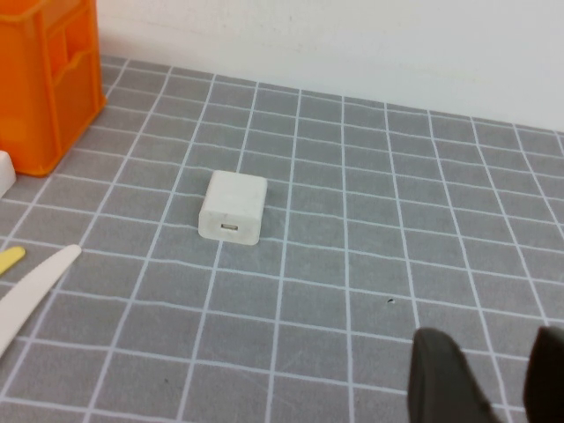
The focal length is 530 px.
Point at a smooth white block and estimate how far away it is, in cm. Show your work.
Position in the image: (232, 207)
Edges: (226, 242), (238, 173)
Apparent size = sqrt((238 - 226)**2 + (242 - 173)**2) = 70 px
Physical size ~ 5.6 cm
Distance = focal length * physical size / apparent size = 530 * 5.6 / 70 = 42.4 cm
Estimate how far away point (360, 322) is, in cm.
36.4
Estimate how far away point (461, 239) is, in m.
0.44
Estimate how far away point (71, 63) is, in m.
0.43
